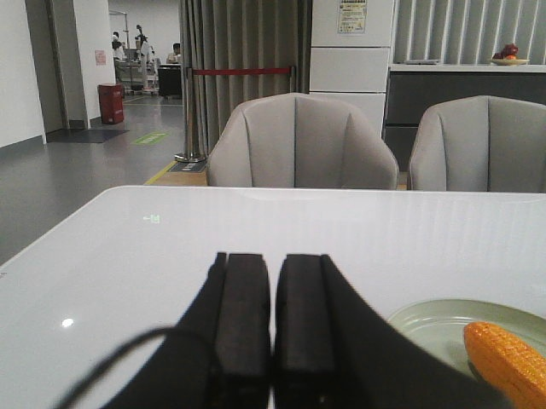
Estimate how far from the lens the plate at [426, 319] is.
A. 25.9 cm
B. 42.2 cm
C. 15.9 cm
B
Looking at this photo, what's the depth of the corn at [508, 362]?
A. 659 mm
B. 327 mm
B
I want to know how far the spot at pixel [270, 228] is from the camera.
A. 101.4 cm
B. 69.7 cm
B
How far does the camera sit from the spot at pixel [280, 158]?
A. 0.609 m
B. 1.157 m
B
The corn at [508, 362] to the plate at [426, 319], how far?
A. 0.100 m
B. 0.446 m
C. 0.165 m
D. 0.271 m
A
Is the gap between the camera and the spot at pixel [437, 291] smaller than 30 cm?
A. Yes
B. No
B
